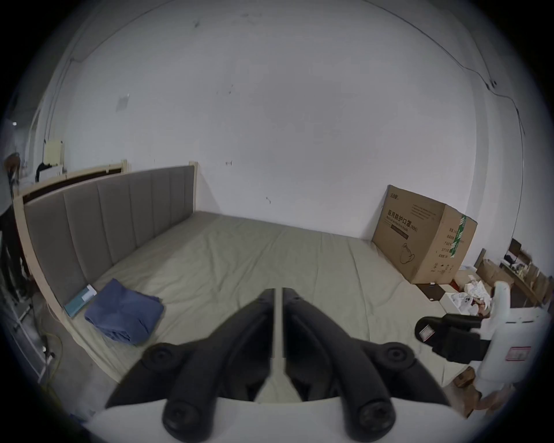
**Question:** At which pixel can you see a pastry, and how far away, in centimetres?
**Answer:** I can't see the pastry here.

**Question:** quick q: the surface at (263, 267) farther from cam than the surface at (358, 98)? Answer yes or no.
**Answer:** No

